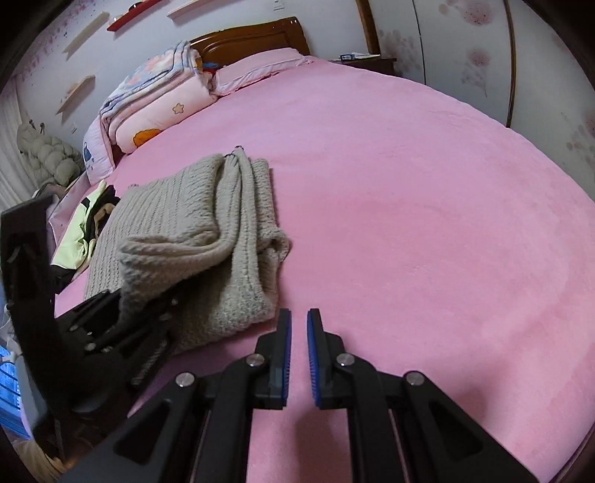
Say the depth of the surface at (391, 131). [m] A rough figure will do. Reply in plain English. Seen from the camera, the surface at (391, 131) lies at a depth of 0.32 m.
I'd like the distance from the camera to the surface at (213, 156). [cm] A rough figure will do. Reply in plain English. In camera coordinates, the surface at (213, 156) has a depth of 29 cm.
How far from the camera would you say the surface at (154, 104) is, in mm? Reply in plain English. The camera is separated from the surface at (154, 104) by 834 mm.
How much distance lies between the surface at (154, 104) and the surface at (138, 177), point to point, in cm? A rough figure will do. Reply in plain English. Straight-line distance, the surface at (154, 104) to the surface at (138, 177): 65 cm.
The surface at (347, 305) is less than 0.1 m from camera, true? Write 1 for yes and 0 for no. 0
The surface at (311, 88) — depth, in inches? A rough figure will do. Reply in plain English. Along the camera's viewing axis, the surface at (311, 88) is 24 in out.
